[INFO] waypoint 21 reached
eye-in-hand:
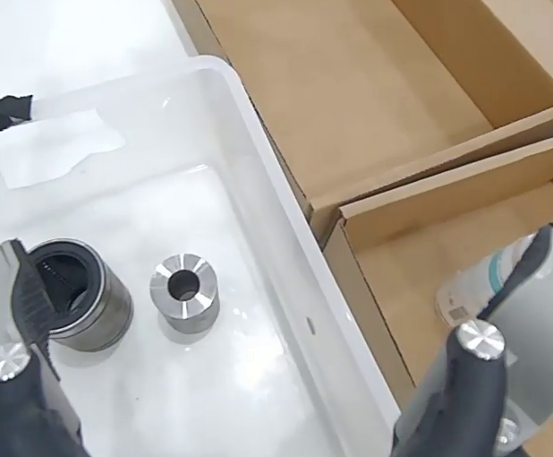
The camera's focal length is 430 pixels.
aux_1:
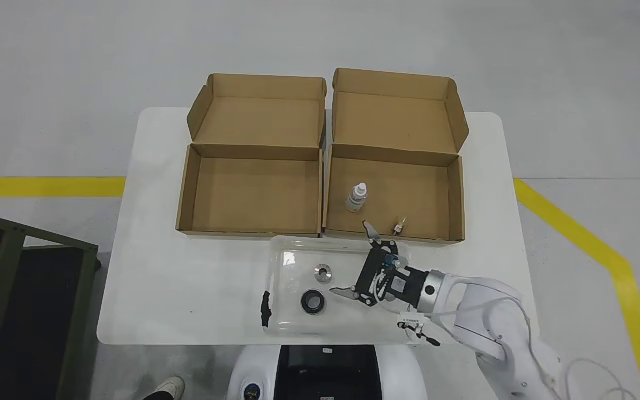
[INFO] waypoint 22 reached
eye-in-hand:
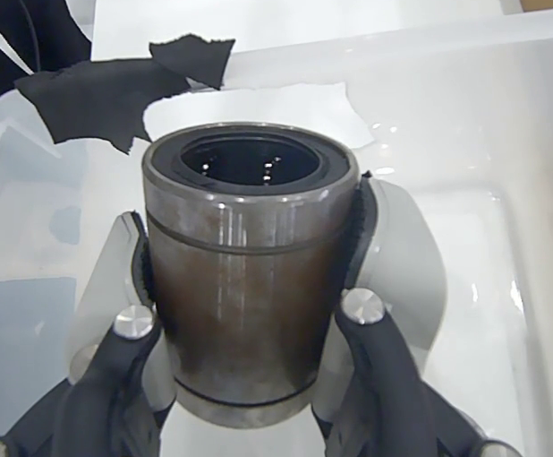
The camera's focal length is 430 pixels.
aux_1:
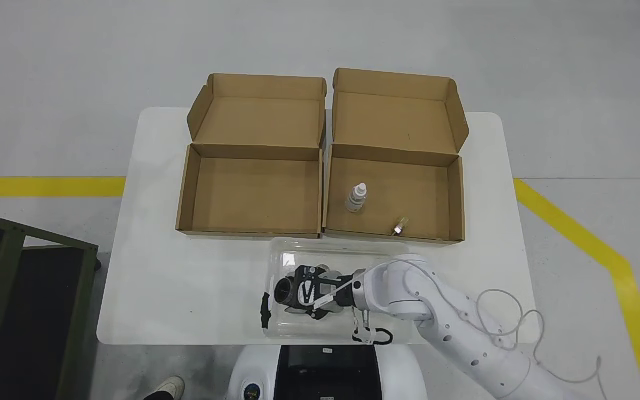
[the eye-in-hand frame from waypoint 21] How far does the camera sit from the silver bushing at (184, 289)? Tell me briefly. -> The camera is 0.253m from the silver bushing at (184, 289).
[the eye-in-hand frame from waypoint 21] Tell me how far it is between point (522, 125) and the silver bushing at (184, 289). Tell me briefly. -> I'd say 0.243m.
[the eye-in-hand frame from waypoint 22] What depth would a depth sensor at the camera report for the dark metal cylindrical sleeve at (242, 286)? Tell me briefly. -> It's about 0.093m away.
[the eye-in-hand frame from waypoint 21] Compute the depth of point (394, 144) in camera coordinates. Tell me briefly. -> That's 0.345m.
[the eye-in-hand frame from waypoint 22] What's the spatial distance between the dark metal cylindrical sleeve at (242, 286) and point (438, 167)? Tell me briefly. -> roughly 0.118m
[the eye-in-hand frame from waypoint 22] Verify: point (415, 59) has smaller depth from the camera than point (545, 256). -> Yep.
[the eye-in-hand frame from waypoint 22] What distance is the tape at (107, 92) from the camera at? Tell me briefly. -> I'd estimate 0.117m.
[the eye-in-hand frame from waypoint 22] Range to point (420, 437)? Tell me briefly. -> Around 0.069m.
